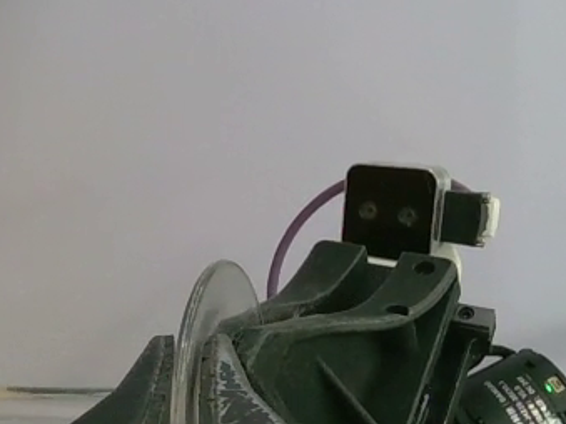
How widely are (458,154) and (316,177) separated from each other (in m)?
0.144

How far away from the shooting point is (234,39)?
25.80 inches

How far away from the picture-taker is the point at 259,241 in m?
0.682

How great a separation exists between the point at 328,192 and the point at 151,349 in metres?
0.539

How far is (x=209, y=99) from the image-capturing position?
26.10 inches

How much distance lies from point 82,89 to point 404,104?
328mm

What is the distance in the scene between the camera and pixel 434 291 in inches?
8.94

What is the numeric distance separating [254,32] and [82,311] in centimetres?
34.6

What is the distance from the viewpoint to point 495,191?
0.679 m

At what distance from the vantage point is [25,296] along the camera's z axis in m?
0.689

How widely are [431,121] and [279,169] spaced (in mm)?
159

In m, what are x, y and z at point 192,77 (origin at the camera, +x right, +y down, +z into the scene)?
(-0.093, -0.136, 0.660)

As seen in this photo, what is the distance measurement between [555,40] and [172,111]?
38.3cm

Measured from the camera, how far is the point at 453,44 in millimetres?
658

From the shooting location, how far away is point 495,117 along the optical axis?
67.0 centimetres

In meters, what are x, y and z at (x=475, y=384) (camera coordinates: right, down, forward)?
(0.087, 0.079, 0.301)

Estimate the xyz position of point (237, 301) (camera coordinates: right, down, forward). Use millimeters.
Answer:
(-12, 23, 166)

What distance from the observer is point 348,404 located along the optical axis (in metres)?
0.186
